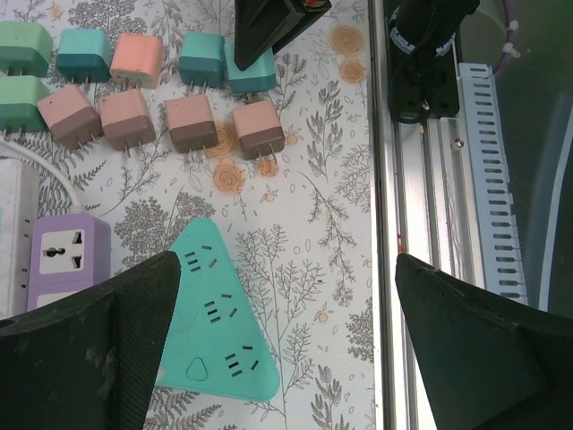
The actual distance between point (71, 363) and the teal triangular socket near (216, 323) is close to 7.7 inches.
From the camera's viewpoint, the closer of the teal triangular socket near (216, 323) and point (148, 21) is the teal triangular socket near (216, 323).
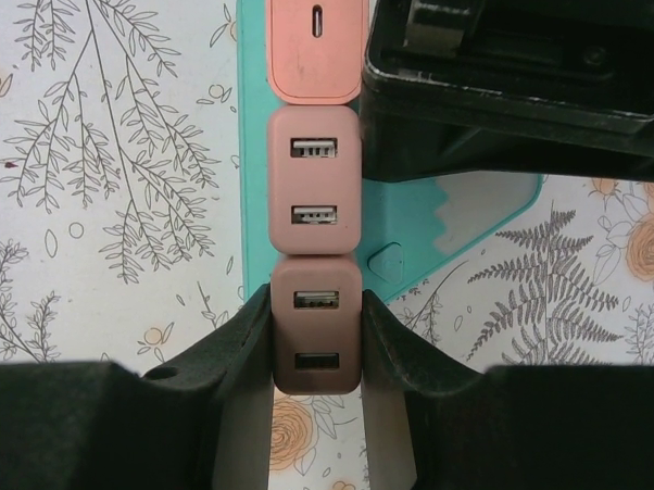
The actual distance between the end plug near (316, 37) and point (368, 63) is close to 1.6 inches.
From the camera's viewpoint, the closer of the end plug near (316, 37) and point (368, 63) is point (368, 63).
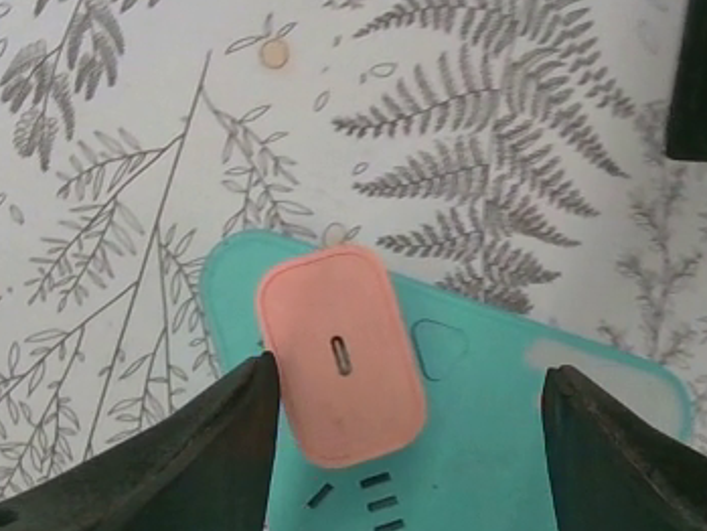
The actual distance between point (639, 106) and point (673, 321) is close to 3.0 inches.
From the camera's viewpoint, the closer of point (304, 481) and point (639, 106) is point (304, 481).
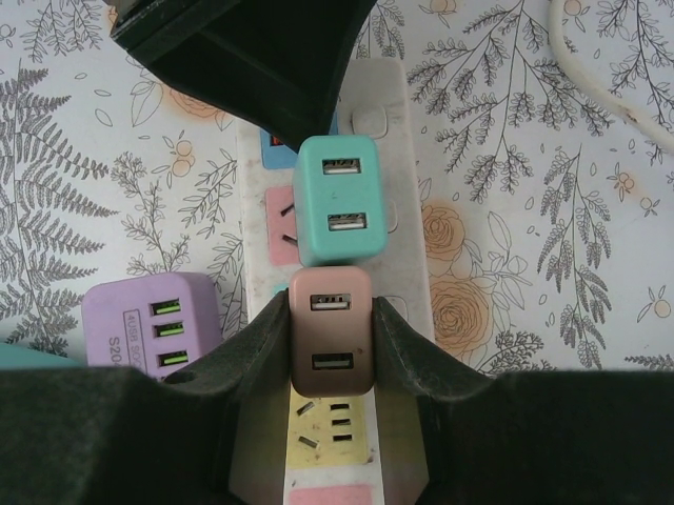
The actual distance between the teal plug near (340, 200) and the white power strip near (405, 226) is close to 2.2 inches.
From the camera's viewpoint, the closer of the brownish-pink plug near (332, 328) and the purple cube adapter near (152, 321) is the brownish-pink plug.
